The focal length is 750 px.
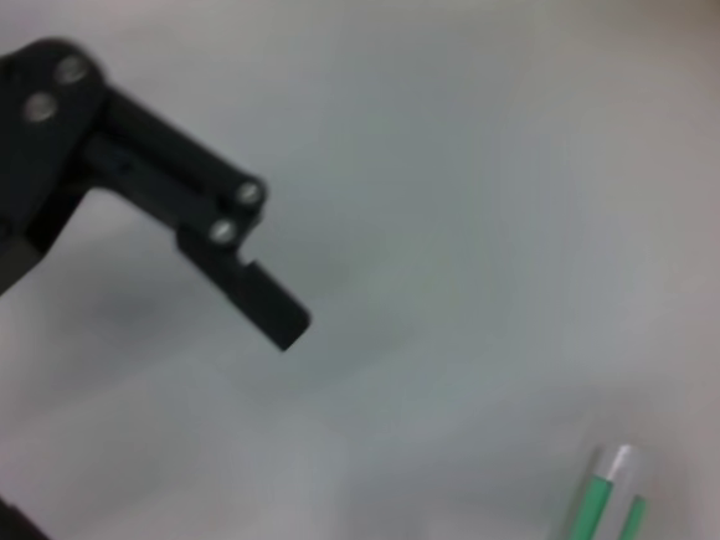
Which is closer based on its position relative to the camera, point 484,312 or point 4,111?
point 4,111

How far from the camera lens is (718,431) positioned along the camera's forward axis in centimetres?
21.3

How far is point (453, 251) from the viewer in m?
0.235

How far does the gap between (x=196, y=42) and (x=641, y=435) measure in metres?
0.193

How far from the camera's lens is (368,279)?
235 millimetres

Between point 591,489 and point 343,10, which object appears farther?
point 343,10

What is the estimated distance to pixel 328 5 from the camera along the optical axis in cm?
26.5

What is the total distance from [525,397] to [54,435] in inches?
5.54

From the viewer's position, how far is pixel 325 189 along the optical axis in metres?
0.245

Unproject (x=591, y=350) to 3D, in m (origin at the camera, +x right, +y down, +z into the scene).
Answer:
(0.069, 0.024, 0.222)

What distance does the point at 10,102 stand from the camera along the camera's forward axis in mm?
125

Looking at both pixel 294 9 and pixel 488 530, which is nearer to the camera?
pixel 488 530

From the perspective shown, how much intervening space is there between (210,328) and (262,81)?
0.285 feet

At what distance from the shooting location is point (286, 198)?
24.5 centimetres

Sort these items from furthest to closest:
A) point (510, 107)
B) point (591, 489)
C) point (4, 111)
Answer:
point (510, 107) → point (591, 489) → point (4, 111)

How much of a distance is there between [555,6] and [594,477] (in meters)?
0.155

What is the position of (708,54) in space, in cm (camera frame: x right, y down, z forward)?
(11.4, -7.1, 24.7)

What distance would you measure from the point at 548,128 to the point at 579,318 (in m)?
0.064

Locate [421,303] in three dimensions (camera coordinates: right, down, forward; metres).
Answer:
(0.019, 0.010, 0.231)

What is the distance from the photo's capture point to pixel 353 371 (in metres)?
0.226

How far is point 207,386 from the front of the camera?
229 millimetres

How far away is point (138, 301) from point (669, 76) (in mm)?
186

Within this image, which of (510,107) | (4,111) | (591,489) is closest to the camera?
(4,111)
